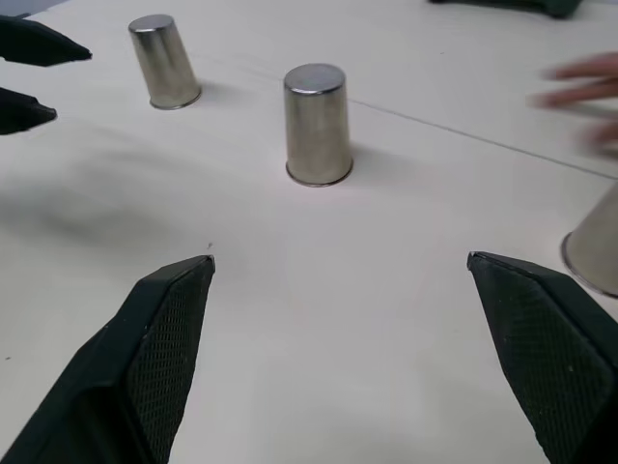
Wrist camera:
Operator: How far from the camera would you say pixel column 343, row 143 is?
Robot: Its depth is about 0.308 m.
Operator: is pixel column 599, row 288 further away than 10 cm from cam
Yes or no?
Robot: Yes.
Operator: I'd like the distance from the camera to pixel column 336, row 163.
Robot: Depth: 0.314 m.
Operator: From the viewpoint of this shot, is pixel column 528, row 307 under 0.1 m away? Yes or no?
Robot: Yes.
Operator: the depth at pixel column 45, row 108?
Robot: That's 0.256 m.
